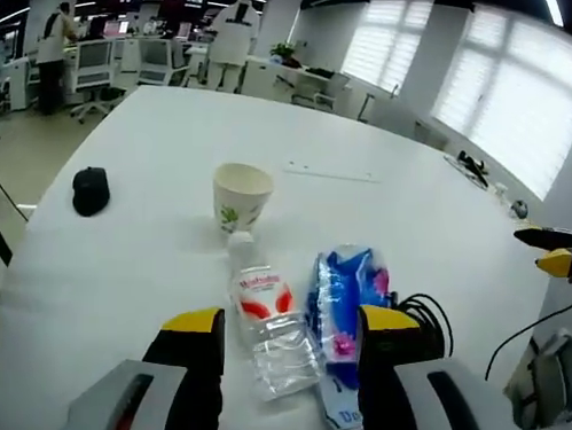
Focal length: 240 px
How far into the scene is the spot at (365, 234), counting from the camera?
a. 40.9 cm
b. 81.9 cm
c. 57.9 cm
a.
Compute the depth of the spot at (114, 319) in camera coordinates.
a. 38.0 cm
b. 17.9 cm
b.
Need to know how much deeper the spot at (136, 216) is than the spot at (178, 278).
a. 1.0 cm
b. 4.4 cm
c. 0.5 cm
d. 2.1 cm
b.
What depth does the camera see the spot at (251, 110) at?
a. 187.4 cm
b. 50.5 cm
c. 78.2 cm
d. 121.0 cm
c.
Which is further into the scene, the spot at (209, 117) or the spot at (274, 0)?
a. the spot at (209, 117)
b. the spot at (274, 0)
b.
